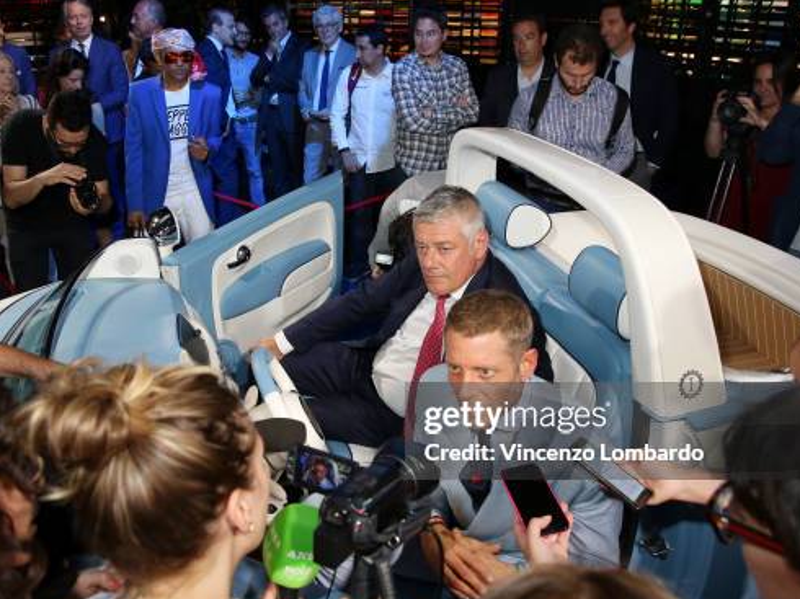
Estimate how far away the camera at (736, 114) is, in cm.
429.3
